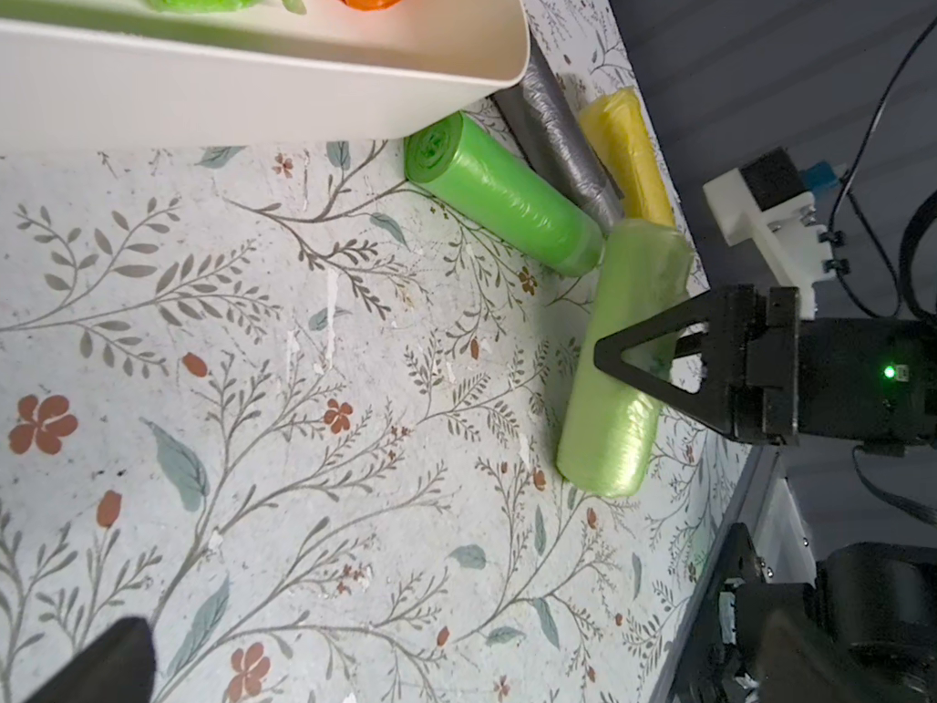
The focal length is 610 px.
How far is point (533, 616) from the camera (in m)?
0.31
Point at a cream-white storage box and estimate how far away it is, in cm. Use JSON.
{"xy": [52, 76], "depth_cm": 13.8}
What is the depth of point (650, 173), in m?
0.49
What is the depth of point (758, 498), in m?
0.62
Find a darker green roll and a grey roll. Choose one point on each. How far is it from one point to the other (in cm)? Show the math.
Darker green roll: at (502, 191), depth ≈ 32.9 cm
Grey roll: at (553, 139), depth ≈ 40.7 cm
Offset across the image ≈ 6.0 cm
Depth offset = 40.7 − 32.9 = 7.8 cm
Distance = √(offset across the image² + depth offset²) = √(6.0² + 7.8²) = 9.8 cm
